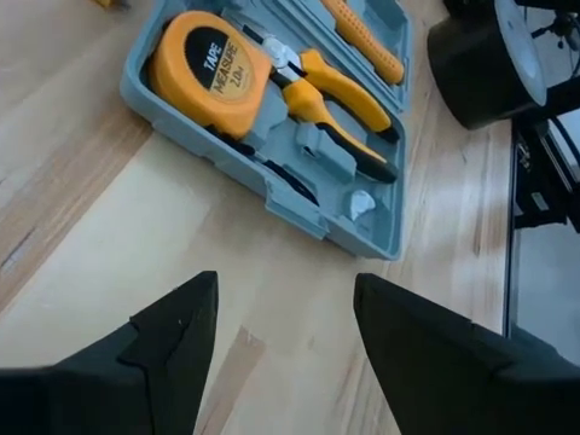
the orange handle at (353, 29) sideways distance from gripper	Right by 62 mm.
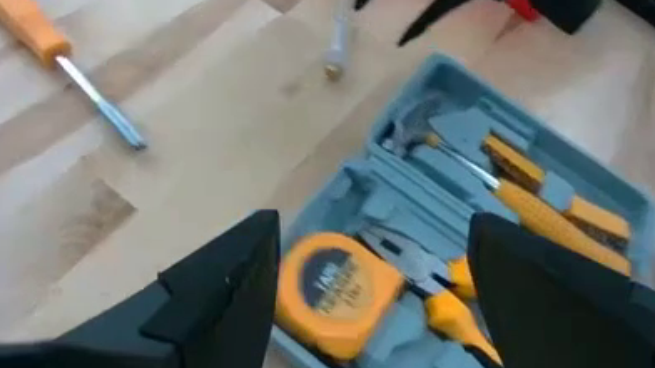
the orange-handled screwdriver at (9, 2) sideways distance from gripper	Left by 212 mm.
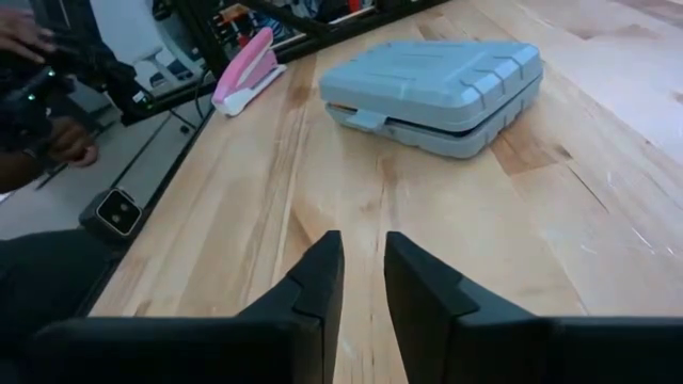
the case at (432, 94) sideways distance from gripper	Right by 60 mm.
